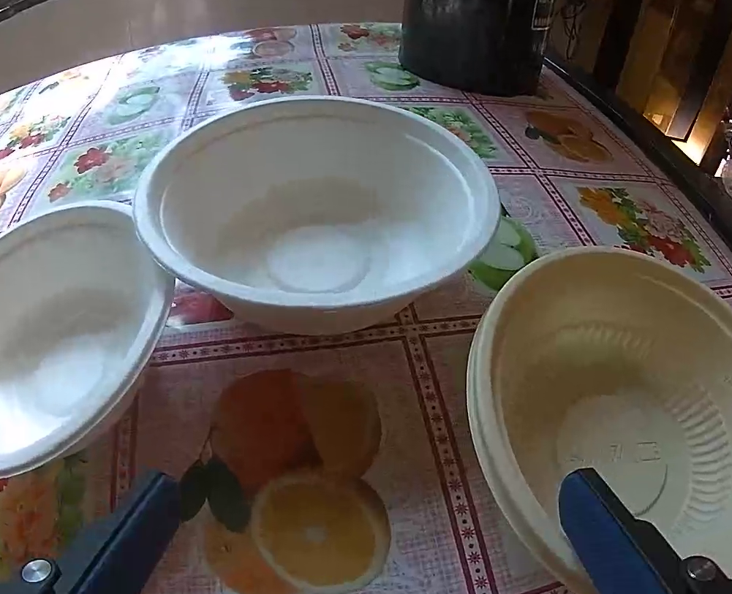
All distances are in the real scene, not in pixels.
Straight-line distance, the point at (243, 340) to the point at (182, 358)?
2.8 cm.

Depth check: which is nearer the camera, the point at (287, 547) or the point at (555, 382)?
The point at (287, 547).

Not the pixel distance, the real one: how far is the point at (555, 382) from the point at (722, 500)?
9.4 cm.

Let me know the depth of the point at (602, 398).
17.7 cm.

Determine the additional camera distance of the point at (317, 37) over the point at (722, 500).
35.4 cm.

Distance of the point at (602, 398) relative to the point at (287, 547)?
14.4 cm.

